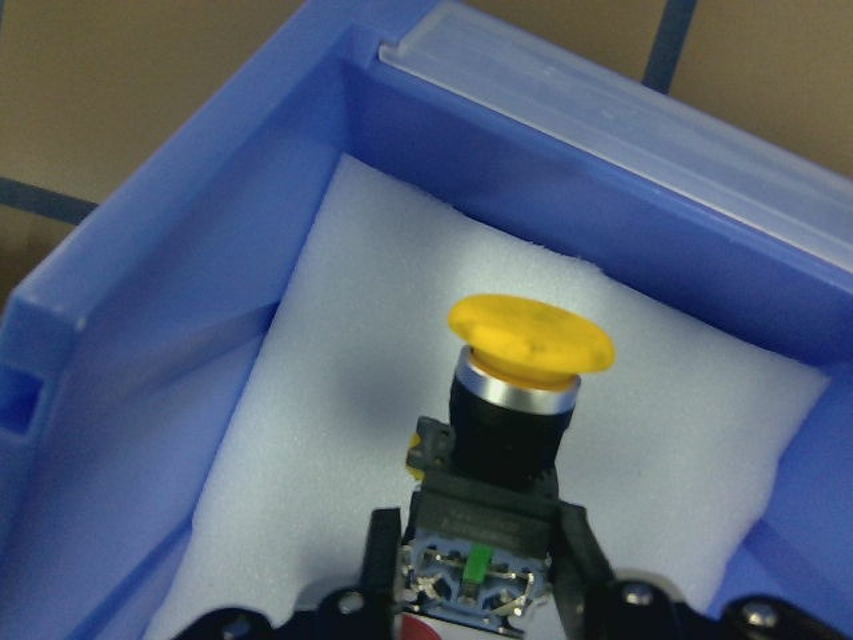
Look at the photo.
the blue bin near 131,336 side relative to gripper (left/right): Left
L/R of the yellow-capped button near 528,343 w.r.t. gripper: Right
